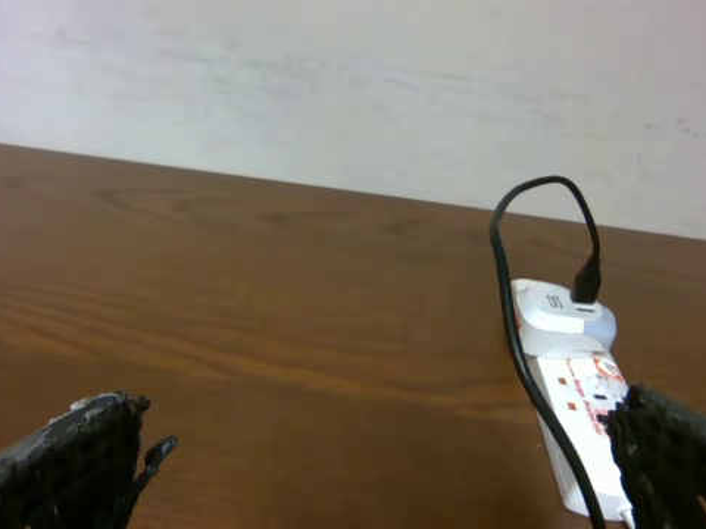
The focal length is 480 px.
distance camera to the surface at (x=678, y=55) (mm) = 505
greater camera distance (the surface at (x=127, y=450), the surface at (x=415, y=387)) = surface at (x=415, y=387)
camera-to-black plug at (x=589, y=282) distance (mm) = 332
dist the surface at (x=222, y=276) to the black plug at (x=589, y=282) (mm) = 300
the surface at (x=491, y=434) z distance from camera (mm) = 301
more distant: the surface at (x=600, y=313) or the surface at (x=189, y=247) = surface at (x=189, y=247)
